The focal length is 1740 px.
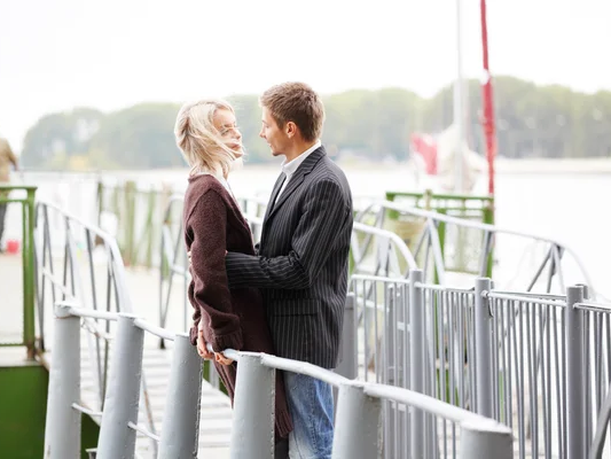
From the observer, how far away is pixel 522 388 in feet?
19.8

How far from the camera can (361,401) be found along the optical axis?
139 inches

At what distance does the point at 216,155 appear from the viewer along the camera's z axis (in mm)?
4774

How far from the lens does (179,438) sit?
5115 millimetres

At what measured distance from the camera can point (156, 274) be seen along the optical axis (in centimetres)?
2189

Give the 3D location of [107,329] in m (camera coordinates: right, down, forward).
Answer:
(-1.25, 0.63, 10.94)

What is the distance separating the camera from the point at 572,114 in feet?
156

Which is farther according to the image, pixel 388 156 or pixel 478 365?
pixel 388 156

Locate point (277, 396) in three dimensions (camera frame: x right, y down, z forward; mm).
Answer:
(-74, 448, 4664)

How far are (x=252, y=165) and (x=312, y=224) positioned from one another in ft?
117

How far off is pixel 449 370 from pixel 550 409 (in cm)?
114

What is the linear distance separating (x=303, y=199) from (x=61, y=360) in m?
3.22

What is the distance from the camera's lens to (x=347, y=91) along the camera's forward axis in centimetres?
5684

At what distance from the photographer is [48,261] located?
12.0m

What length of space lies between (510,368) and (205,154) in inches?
71.8

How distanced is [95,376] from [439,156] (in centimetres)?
2739

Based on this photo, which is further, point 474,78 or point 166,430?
point 474,78

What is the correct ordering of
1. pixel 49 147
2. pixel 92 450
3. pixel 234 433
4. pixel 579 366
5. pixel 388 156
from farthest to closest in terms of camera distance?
pixel 388 156, pixel 49 147, pixel 92 450, pixel 579 366, pixel 234 433

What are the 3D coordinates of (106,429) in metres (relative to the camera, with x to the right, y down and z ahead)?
(-0.72, 0.72, 6.23)

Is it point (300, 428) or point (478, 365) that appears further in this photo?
point (478, 365)

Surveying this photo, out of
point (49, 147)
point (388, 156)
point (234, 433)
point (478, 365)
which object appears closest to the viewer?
point (234, 433)

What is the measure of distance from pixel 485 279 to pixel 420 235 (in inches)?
263

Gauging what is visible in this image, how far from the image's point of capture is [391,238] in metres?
9.55
